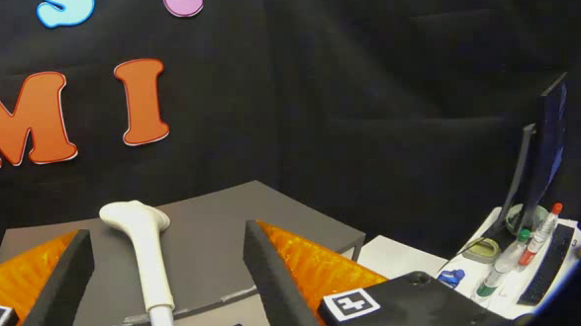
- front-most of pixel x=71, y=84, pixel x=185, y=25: pixel x=71, y=84
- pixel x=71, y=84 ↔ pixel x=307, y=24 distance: 933 millimeters
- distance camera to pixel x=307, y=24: 1201 millimeters
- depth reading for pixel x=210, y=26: 1107 millimeters
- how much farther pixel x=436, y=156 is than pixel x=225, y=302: 643 millimeters
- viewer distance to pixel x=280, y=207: 583 millimeters
